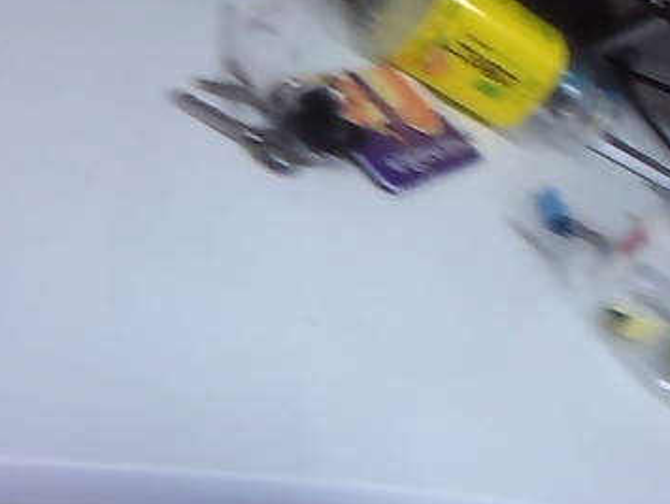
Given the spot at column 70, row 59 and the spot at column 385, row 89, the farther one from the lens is the spot at column 385, row 89.
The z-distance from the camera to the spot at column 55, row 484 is 19.3 cm.
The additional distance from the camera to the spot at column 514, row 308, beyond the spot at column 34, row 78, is 7.1 cm.
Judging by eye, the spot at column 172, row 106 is 31.5 cm from the camera.
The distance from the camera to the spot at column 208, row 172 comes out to 29.9 cm.
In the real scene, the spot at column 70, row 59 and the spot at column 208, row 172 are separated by 5.8 cm, point to point.
